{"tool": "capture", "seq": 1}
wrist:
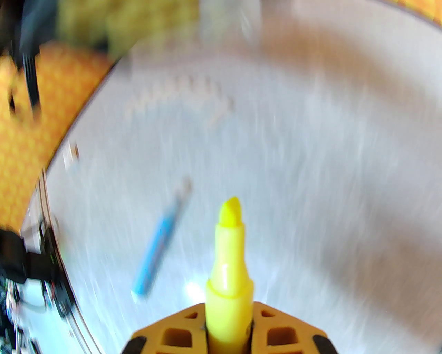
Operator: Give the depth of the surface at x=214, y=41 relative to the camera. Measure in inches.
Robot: 12.1 inches
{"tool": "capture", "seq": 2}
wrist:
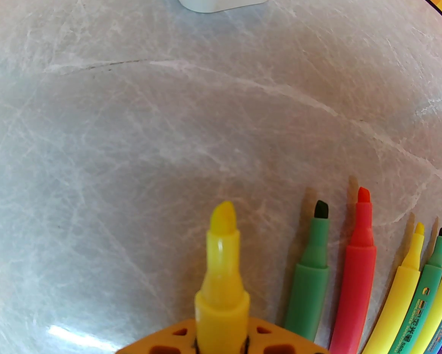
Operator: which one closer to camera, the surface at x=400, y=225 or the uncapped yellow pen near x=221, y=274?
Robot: The uncapped yellow pen near x=221, y=274
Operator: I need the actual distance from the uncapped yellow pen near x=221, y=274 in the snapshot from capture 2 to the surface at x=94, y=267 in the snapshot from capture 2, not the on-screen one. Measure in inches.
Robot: 2.3 inches
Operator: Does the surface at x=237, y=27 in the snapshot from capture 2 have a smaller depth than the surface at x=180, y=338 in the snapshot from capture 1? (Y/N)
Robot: N
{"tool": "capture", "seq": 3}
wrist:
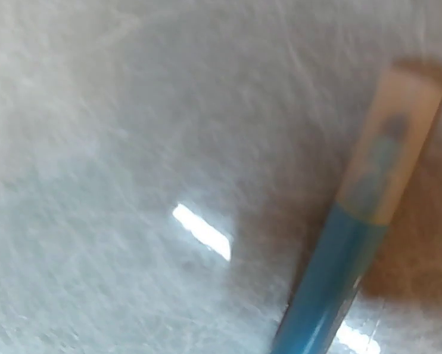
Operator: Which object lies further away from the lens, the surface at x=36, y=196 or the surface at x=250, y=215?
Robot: The surface at x=36, y=196
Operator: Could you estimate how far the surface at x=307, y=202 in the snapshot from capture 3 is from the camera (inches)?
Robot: 4.2 inches
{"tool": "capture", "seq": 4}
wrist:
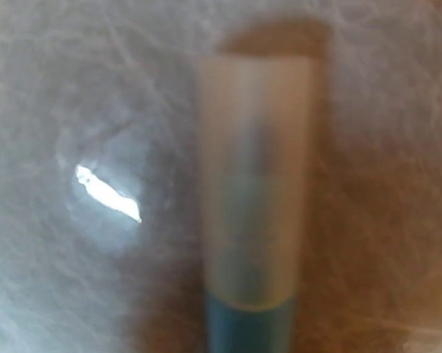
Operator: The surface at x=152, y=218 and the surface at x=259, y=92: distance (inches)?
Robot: 1.1 inches
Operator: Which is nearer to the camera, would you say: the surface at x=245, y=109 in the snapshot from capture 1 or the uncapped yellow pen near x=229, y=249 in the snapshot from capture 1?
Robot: The uncapped yellow pen near x=229, y=249 in the snapshot from capture 1
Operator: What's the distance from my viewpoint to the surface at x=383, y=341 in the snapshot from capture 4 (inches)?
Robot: 3.0 inches
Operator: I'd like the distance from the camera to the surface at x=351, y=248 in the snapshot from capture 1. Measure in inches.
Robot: 6.1 inches
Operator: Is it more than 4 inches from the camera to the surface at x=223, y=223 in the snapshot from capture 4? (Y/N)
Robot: N
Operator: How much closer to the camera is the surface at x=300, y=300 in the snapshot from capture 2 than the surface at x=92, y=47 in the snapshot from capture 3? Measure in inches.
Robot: 1.0 inches
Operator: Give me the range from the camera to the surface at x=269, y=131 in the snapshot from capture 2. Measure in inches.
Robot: 4.1 inches
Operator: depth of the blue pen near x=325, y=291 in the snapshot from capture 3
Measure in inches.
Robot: 3.9 inches
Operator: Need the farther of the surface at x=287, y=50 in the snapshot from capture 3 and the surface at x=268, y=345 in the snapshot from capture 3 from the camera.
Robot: The surface at x=268, y=345 in the snapshot from capture 3
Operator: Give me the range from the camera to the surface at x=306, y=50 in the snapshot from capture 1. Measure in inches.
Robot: 9.0 inches
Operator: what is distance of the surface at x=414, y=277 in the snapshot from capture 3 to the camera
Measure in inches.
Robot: 4.0 inches
